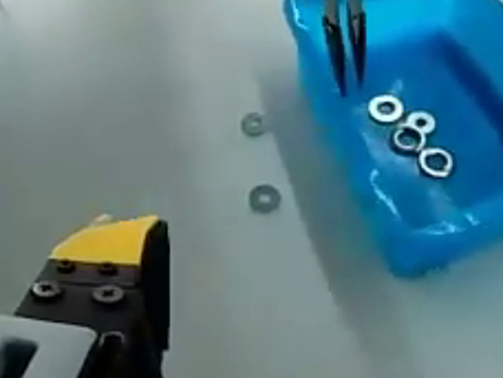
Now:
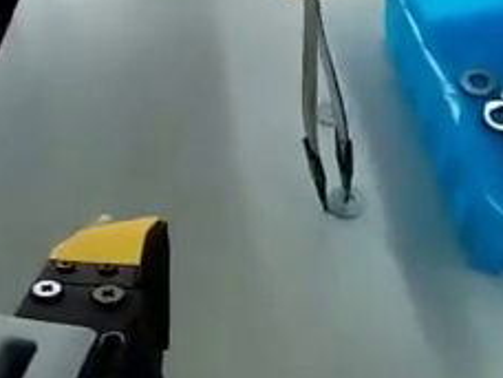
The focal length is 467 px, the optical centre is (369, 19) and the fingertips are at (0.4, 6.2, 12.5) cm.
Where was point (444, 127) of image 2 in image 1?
[356, 151]
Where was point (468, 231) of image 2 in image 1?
[386, 243]
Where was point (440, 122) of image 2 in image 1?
[352, 147]
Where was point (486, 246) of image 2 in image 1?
[401, 258]
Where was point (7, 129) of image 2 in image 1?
out of view
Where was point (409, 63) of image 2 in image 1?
[320, 96]
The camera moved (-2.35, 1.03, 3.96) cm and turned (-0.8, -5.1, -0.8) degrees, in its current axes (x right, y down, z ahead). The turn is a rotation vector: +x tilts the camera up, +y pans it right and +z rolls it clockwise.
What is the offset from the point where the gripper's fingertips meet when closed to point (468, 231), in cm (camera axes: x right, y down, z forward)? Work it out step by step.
In image 1: (386, 243)
Lens distortion: too large to triangulate
Depth by eye ≈ 16.0 cm
Right of the camera ≈ 3.7 cm
Down from the camera ≈ 8.0 cm
Offset = (right, down, depth) - fingertips = (3.7, 8.0, 16.0) - (0.4, 6.2, 12.5) = (3.3, 1.8, 3.5) cm
Between the fingers? no
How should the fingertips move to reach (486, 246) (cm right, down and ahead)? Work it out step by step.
In image 1: (401, 258)
Lens distortion: too large to triangulate
Depth by eye ≈ 14.6 cm
Right of the camera ≈ 4.1 cm
Down from the camera ≈ 7.9 cm
Offset = (right, down, depth) - fingertips = (4.1, 7.9, 14.6) - (0.4, 6.2, 12.5) = (3.7, 1.7, 2.1) cm
Between the fingers? no
